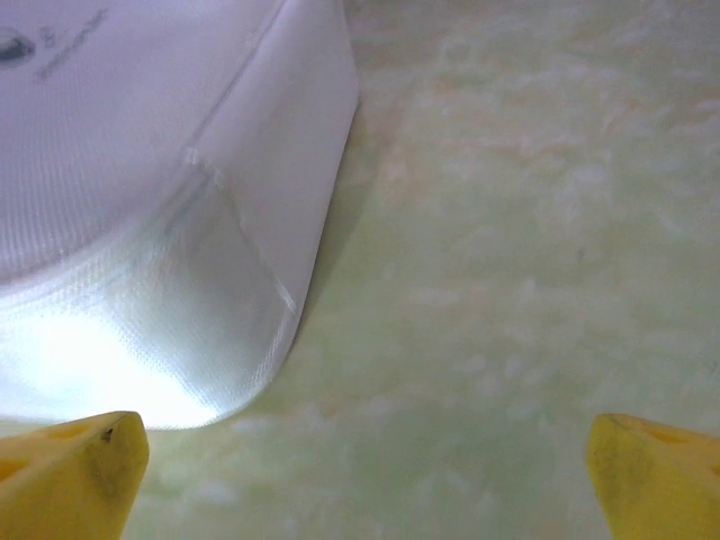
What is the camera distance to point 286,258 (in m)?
0.18

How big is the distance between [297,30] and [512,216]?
129 mm

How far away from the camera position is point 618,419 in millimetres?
85

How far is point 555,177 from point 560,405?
11.7 centimetres

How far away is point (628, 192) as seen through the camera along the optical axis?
0.20 m

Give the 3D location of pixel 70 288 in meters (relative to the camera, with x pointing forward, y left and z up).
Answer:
(0.104, 0.069, -0.004)

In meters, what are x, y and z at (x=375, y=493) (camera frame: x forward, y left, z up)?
(0.146, -0.005, -0.074)

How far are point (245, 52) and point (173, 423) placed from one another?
143mm

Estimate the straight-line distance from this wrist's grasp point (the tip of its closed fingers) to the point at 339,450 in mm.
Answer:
71

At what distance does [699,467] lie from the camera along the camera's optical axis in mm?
68

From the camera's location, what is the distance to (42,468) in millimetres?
68

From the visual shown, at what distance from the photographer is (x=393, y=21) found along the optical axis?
0.35 meters

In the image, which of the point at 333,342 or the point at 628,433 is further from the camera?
the point at 333,342

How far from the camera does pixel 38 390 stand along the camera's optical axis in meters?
0.15

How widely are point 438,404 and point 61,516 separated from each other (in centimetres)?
11.8

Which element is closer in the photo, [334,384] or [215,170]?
[215,170]

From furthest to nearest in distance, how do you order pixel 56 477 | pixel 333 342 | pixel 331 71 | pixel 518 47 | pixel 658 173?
pixel 518 47
pixel 331 71
pixel 658 173
pixel 333 342
pixel 56 477

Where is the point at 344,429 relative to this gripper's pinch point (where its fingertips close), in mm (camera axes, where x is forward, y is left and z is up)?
(65, 7, -28)

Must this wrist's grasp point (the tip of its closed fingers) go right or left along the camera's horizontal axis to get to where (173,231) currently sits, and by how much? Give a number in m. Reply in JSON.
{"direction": "left", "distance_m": 0.051}

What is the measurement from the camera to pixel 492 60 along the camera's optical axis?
0.29 meters

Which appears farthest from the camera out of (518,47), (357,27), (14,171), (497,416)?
(357,27)

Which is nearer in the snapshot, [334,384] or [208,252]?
[208,252]

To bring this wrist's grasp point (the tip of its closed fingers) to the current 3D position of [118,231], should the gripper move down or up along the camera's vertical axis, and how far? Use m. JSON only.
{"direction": "up", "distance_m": 0.039}

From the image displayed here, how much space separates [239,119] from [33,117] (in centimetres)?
6.9

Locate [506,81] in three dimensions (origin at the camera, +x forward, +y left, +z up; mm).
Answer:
(275, -92, 118)

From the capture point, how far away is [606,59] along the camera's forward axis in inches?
10.71

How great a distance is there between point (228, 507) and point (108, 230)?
0.10m
